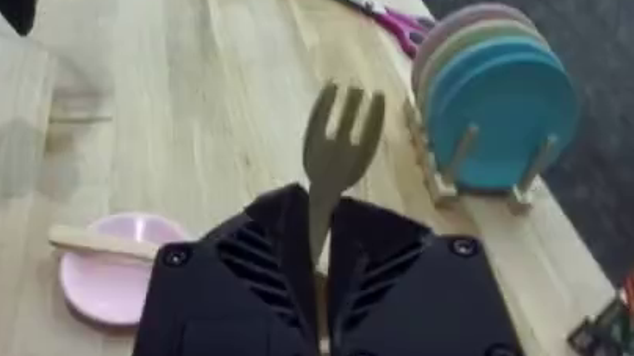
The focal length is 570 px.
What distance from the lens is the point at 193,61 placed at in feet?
1.706

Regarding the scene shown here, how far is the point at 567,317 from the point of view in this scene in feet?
1.343

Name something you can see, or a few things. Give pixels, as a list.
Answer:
- wooden fork [339,159]

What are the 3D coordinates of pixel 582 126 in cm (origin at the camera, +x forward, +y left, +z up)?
(218.6, -101.4, 19.9)

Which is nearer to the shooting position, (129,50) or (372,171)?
(372,171)

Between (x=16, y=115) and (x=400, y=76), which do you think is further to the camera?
(x=400, y=76)

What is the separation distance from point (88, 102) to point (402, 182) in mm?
260

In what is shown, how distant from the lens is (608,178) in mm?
1991

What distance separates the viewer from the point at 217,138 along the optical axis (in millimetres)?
457

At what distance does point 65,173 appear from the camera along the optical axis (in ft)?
1.311

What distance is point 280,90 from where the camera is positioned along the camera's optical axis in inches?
20.46

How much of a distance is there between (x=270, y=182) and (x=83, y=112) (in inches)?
6.17

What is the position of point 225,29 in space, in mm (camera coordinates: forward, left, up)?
(569, 92, 150)

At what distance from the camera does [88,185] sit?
39.7 centimetres

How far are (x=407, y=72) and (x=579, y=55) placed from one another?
233.3 cm

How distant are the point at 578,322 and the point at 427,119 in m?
0.181

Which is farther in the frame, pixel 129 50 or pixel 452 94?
pixel 129 50

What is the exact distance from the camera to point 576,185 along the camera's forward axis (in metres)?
1.924
